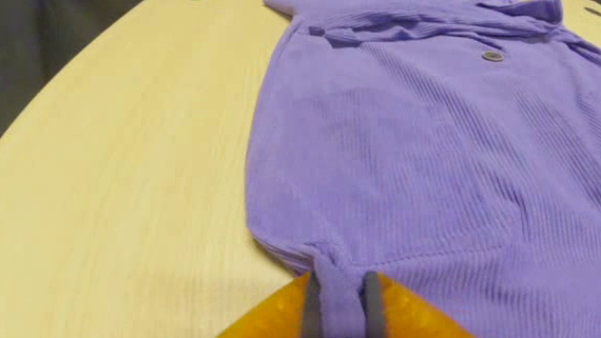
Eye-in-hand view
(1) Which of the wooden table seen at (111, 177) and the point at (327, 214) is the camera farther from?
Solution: wooden table seen at (111, 177)
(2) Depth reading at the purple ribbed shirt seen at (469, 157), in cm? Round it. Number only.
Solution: 21
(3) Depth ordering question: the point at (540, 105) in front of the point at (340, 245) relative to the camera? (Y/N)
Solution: N.
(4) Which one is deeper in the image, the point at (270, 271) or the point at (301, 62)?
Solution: point at (301, 62)
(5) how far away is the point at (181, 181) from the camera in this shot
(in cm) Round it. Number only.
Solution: 23
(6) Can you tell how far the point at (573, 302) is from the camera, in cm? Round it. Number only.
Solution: 12
